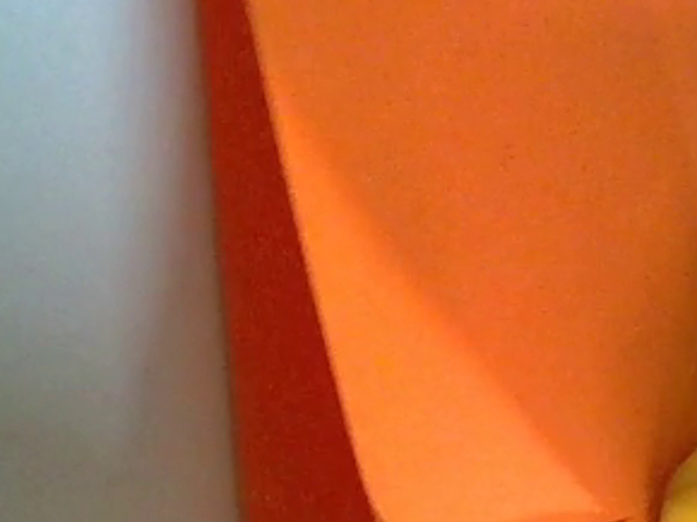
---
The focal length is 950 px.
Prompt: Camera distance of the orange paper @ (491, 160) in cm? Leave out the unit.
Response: 10.6

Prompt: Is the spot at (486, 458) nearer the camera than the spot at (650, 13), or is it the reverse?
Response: spot at (486, 458)

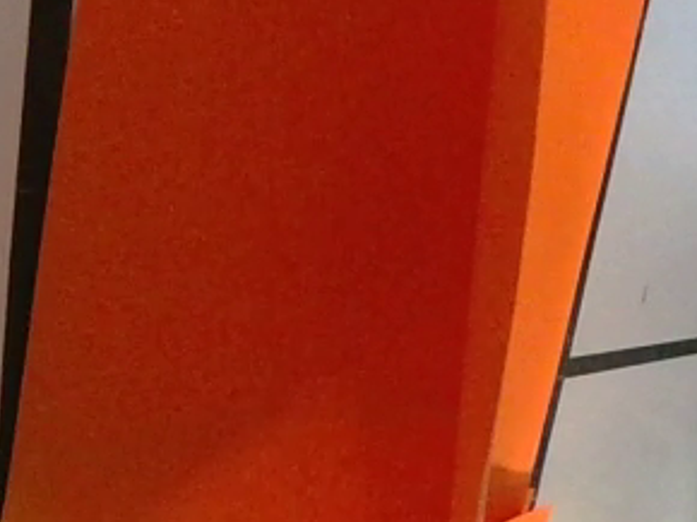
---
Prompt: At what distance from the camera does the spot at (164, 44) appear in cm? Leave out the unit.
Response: 9.8

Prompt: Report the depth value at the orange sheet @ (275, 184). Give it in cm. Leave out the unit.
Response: 11.0

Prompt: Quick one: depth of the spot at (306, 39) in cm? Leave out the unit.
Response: 10.8

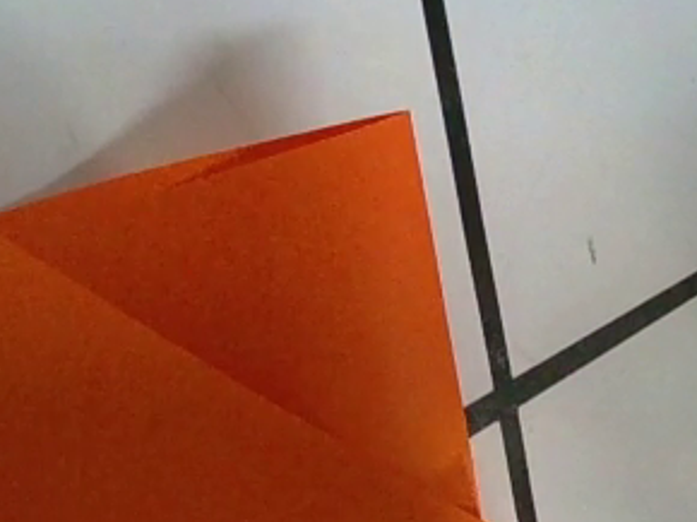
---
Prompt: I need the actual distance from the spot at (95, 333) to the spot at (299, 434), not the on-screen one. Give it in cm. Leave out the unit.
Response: 2.1

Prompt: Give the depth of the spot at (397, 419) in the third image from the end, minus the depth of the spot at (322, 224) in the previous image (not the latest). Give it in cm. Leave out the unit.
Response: -2.0

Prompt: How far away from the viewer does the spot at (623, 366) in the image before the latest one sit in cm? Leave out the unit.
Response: 18.5

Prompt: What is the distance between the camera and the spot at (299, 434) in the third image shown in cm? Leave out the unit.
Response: 8.7

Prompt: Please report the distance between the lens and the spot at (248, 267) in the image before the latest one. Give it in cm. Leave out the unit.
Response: 11.0

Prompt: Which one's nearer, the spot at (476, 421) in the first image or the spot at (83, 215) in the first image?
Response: spot at (83, 215) in the first image

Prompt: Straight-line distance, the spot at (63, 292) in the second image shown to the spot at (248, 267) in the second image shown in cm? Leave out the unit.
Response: 2.1

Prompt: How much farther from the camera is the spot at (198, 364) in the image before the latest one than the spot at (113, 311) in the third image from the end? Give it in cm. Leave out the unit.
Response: 3.4

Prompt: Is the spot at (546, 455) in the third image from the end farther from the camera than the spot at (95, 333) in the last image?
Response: yep

